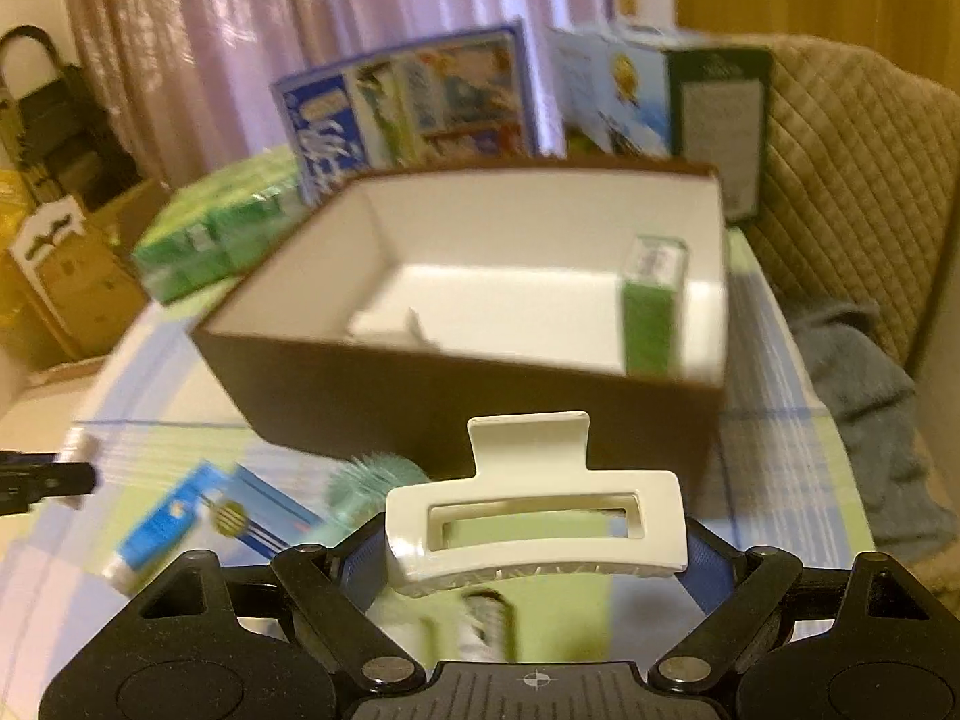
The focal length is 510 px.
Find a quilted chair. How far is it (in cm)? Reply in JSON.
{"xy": [855, 192], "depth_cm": 56.0}
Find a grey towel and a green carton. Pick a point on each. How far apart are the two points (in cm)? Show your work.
Grey towel: pixel (868, 408), depth: about 57.5 cm
Green carton: pixel (648, 303), depth: about 25.1 cm
Difference in the image plane: about 39.3 cm
Depth difference = 57.5 - 25.1 = 32.4 cm
Straight-line distance = sqrt(difference in the image plane^2 + depth difference^2) = sqrt(39.3^2 + 32.4^2) = 50.9 cm
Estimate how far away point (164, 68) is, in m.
1.074
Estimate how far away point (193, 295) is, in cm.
56.9
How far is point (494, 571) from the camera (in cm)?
11.5
